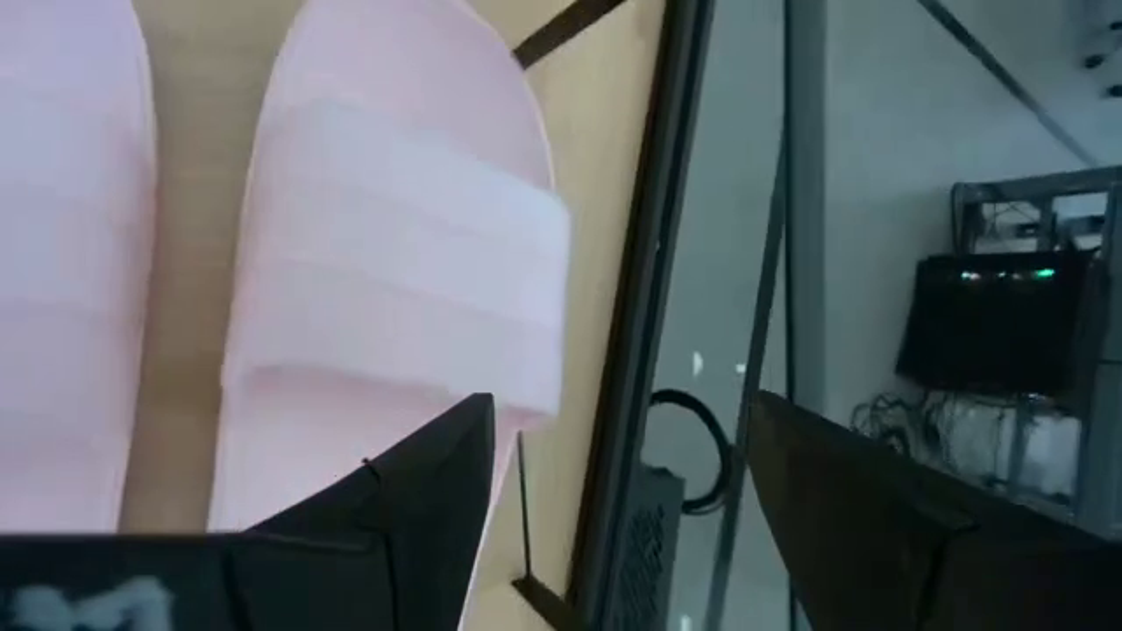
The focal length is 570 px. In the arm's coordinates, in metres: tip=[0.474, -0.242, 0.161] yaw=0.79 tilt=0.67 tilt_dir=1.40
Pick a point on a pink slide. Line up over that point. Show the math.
Pink slide: at (76, 81)
Where the gripper would land: (480, 383)
Error right in the picture ≈ -0.094 m
Error up in the picture ≈ 0.077 m
Picture right, in the arm's axes = (cos(yaw), sin(yaw)) = (cos(0.79), sin(0.79)) = (0.704, 0.710)
Picture up, in the arm's axes = (-sin(yaw), cos(yaw)) = (-0.710, 0.704)
Move = error right × picture right + error up × picture up = -0.094 × (0.704, 0.710) + 0.077 × (-0.710, 0.704) = (-0.121, -0.013) m
Goal = tip + move = (0.474, -0.242) + (-0.121, -0.013) = (0.353, -0.255) m
Length of the move = √((-0.121)² + (-0.013)²) = 0.122 m
Lined up to begin with (within 0.02 m)? 0.122 ≥ 0.02, so no
